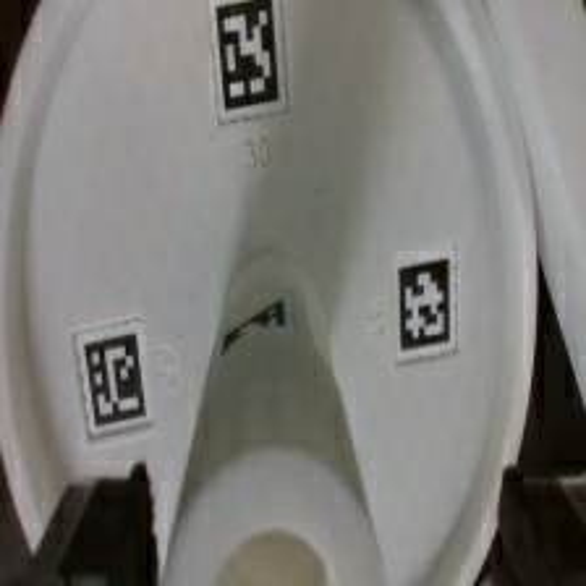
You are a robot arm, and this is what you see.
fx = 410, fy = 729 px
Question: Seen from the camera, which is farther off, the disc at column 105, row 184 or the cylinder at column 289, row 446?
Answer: disc

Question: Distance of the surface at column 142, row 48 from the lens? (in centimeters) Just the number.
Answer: 14.6

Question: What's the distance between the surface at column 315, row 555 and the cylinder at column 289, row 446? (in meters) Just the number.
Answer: 0.012

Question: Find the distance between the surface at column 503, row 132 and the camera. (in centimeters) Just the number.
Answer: 14.9

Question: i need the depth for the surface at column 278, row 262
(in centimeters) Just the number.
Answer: 15.9

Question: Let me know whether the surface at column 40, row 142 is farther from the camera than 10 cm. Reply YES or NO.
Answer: YES.

